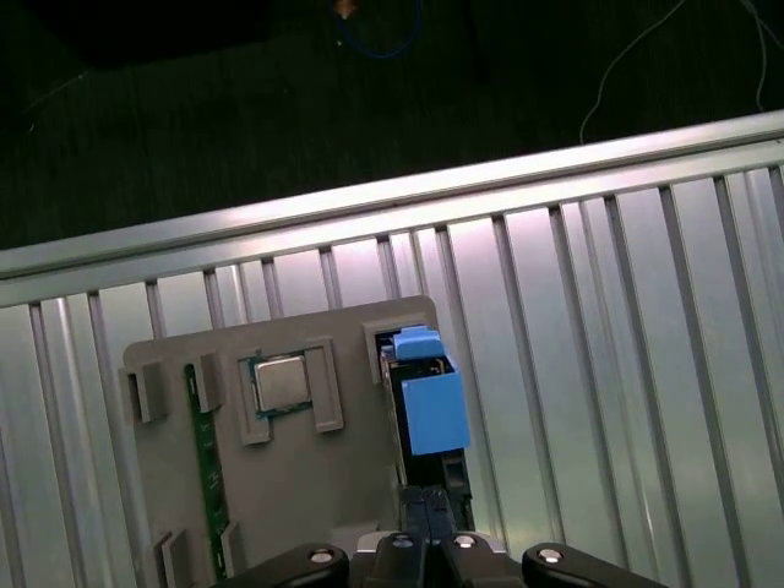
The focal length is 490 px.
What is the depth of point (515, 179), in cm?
33.4
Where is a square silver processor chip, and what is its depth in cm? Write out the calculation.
Position in the image: (282, 380)
Opposite edges: (256, 388), (307, 380)
Size in pixels = √((307 − 256)² + (388 − 380)²) = 52 px
Actual size ≈ 3.2 cm
Depth = focal length × actual size ÷ size in pixels = 490 × 3.2 ÷ 52 = 30.2 cm
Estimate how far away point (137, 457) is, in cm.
31.3
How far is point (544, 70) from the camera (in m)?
1.152
